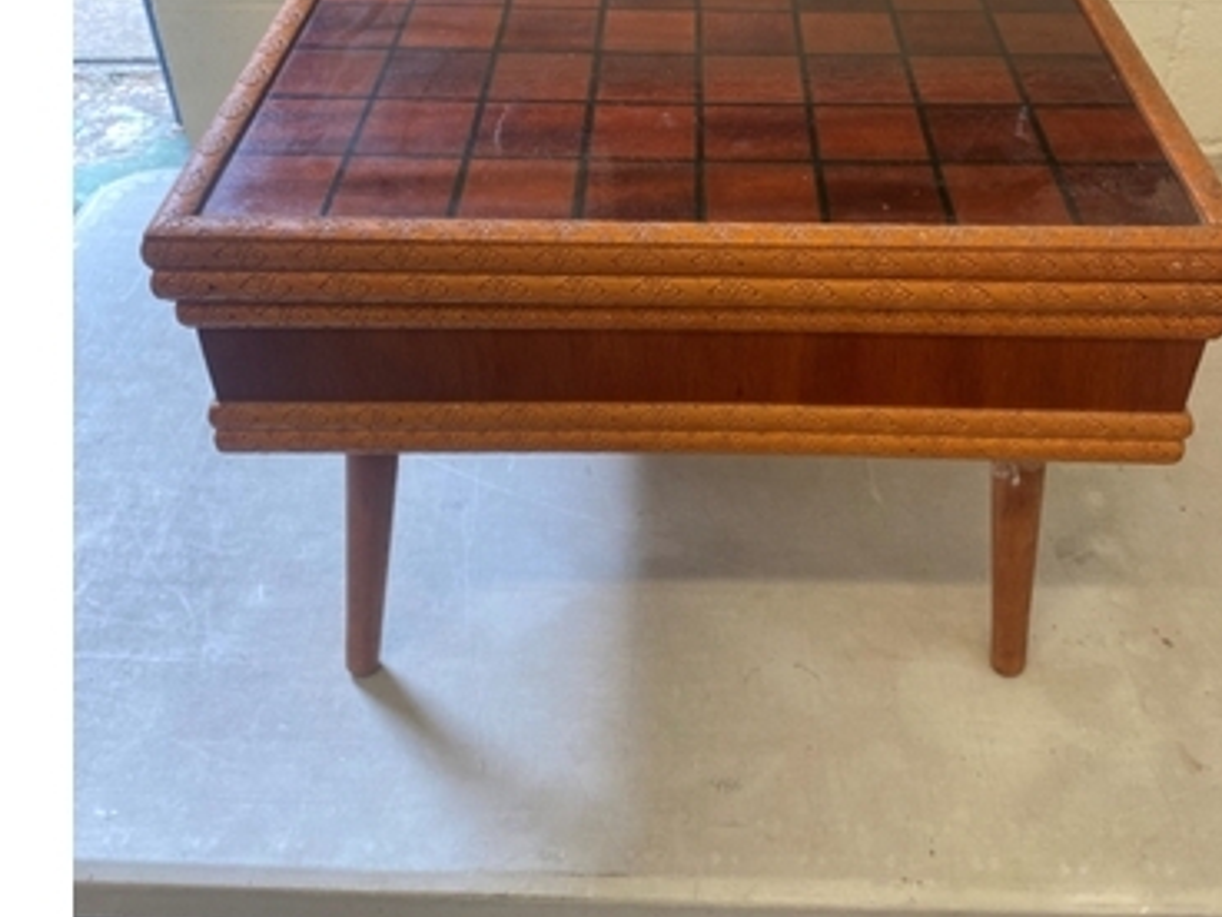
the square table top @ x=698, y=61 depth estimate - 49.0in
